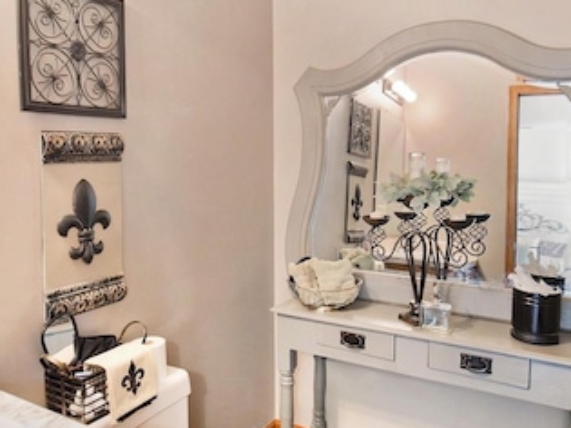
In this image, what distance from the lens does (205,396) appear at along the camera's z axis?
2222 mm

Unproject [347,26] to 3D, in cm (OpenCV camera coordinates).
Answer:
(27, -85, 233)

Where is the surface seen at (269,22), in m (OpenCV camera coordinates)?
(-0.09, -0.93, 2.47)

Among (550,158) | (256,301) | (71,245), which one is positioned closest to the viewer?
(71,245)

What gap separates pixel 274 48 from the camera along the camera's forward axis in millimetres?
2506

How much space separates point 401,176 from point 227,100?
80 cm

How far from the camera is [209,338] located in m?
2.22

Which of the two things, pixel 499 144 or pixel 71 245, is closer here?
pixel 71 245

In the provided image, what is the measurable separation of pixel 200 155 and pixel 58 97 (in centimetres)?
69

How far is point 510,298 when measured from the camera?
2.10 meters

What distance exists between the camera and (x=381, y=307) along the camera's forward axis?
228 cm

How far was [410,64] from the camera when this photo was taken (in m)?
2.21

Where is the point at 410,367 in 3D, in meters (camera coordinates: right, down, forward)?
(0.46, 0.57, 2.05)

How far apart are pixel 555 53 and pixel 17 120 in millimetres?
1844

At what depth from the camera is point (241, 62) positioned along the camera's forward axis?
7.56ft

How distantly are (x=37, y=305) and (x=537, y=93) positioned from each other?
6.18 ft

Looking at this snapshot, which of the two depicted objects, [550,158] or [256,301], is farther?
[256,301]

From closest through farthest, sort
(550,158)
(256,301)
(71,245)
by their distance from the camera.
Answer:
(71,245)
(550,158)
(256,301)

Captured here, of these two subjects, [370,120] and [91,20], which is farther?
[370,120]

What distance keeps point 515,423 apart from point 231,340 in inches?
47.4

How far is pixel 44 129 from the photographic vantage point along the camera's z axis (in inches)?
58.2

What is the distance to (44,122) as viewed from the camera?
1.48m

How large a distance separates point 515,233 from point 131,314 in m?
1.47
